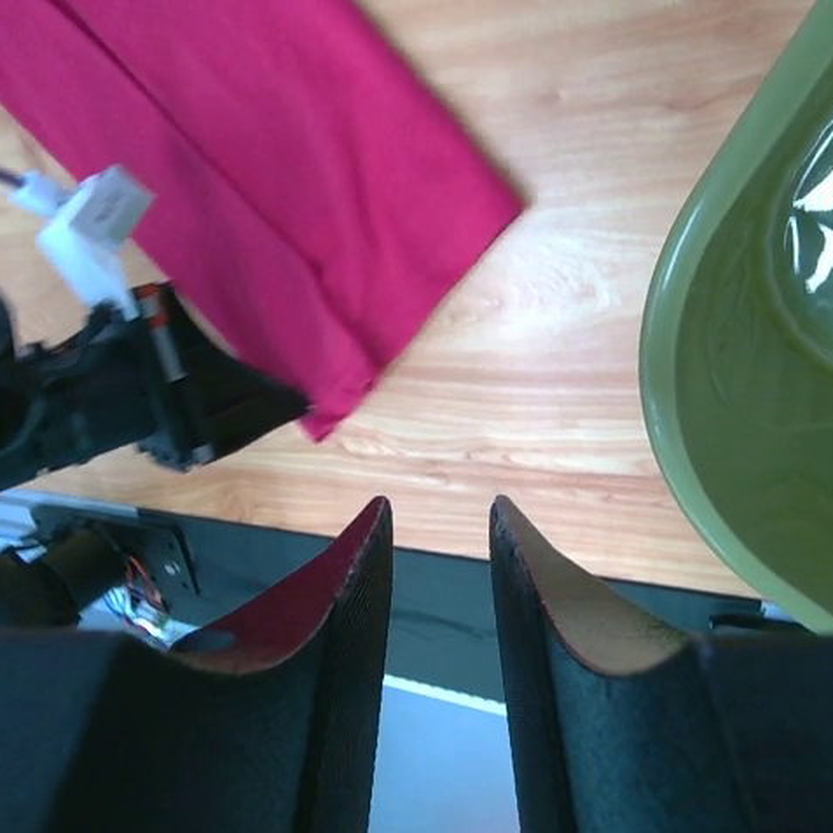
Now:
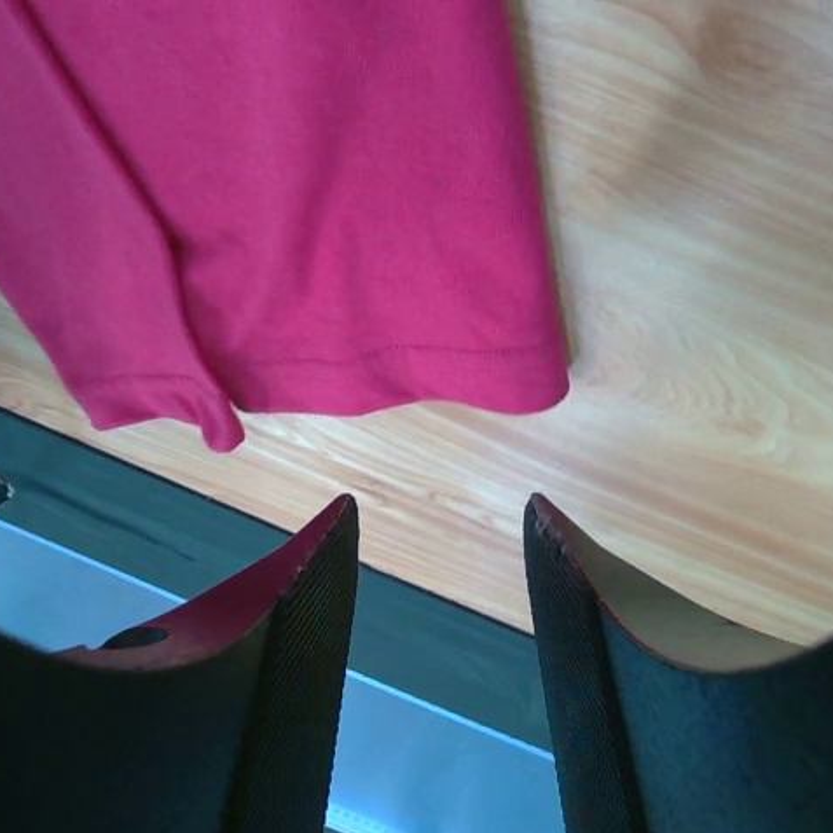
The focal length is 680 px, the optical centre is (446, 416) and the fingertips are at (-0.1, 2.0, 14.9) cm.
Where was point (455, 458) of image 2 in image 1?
[465, 412]
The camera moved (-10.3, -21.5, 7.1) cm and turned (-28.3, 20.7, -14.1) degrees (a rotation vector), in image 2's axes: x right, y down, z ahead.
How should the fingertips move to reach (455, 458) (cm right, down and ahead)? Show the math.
Same point in image 1: (465, 412)
Lens distortion: small
With the camera's turn undone = (465, 412) rotated by (28.3, -20.7, 14.1) degrees = (241, 3)
Parallax in y = 3 - 458 = -455 px
Pixels from centre = 3 - 416 = -413 px
Depth = (focal length × move down - pixels from centre × move ahead) / parallax = (680 × (-21.5) - (-413) × 7.1) / (-455) = (-14620 - (-2932.3)) / (-455) = -11687.7 / (-455) = 25.7 cm
Right of the camera = (x - centre x) × depth / focal length = (455 - 446) × 25.7 / 680 = 0.3 cm
Down from the camera = (y - centre y) × depth / focal length = (458 - 416) × 25.7 / 680 = 1.6 cm
Offset = (right, down, depth) - fingertips = (0.3, 1.6, 25.7) - (-0.1, 2.0, 14.9) = (0.4, -0.4, 10.8) cm
Would closing now pinch that exact spot? no
